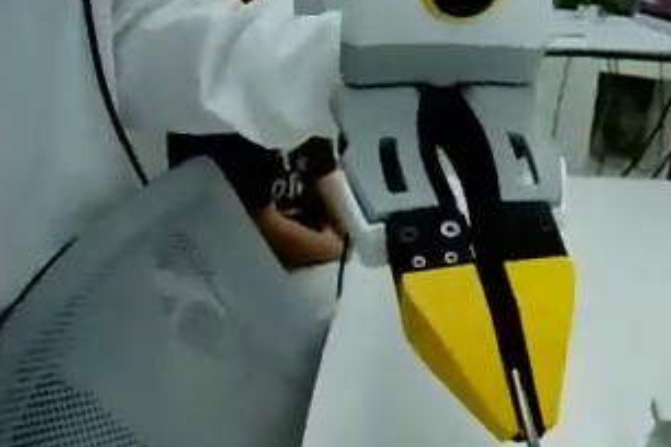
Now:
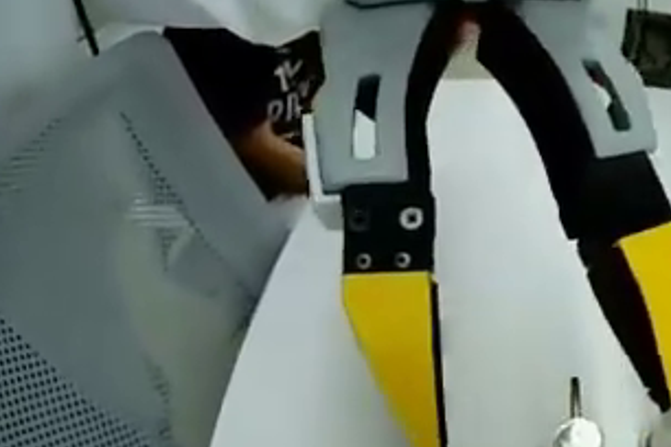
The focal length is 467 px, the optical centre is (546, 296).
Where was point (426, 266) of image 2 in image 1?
moved
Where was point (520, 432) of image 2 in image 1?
out of view
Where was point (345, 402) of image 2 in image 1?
out of view
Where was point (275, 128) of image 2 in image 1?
[279, 206]
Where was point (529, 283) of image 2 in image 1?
hidden
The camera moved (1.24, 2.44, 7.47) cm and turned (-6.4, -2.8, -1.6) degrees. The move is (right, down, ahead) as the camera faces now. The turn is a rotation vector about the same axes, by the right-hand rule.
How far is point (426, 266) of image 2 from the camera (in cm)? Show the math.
Match in image 1: it moved, so can't triangulate
Estimated depth ≈ 10.3 cm
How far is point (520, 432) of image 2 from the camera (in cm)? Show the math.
Match in image 1: out of view, so can't triangulate
Estimated depth ≈ 18.4 cm
